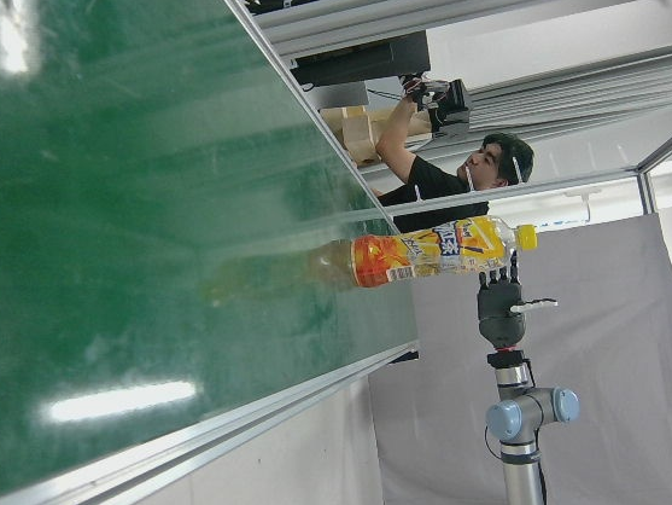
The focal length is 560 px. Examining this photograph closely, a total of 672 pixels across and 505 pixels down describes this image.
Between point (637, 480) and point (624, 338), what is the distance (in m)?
0.39

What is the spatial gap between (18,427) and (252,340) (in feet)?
0.61

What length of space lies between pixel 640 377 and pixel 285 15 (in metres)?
1.44

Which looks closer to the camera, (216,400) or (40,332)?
(40,332)

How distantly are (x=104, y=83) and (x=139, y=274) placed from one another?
79 millimetres

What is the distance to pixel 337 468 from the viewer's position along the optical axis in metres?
1.24

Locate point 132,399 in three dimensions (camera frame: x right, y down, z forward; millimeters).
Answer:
(-77, 56, 214)

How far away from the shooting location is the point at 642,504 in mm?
1507

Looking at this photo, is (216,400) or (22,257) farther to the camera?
(216,400)

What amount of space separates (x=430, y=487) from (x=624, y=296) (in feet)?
2.63

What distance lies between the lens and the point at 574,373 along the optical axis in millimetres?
1595

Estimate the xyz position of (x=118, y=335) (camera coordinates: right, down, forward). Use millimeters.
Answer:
(-82, 31, 212)

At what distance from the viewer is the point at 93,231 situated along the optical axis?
8.09 inches

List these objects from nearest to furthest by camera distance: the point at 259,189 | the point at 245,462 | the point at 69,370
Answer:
the point at 69,370 < the point at 259,189 < the point at 245,462

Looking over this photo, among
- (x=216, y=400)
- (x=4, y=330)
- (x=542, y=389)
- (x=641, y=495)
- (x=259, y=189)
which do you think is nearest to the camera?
(x=4, y=330)

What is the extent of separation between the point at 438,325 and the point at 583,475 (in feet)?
1.89

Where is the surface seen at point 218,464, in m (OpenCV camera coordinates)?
(-0.146, 0.264, 0.701)

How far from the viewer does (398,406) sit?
1725mm

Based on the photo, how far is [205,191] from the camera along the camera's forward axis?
0.31 metres

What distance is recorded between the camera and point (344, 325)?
624 millimetres

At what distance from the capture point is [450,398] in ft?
5.54

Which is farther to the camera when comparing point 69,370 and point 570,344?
point 570,344

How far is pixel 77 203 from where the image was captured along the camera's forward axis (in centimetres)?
20.0
